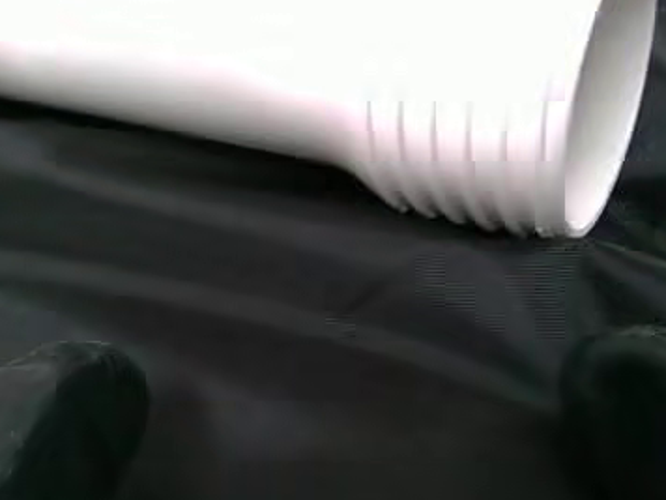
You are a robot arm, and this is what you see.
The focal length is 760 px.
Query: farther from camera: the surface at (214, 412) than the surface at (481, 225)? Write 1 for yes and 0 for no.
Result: 0
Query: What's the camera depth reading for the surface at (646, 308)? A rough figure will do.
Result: 12 centimeters.
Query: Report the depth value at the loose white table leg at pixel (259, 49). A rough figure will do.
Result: 14 centimeters.
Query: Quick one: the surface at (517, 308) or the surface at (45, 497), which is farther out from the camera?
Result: The surface at (517, 308).
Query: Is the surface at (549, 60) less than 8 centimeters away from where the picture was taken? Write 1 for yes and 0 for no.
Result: 0
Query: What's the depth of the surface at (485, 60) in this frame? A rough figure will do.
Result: 11 centimeters.
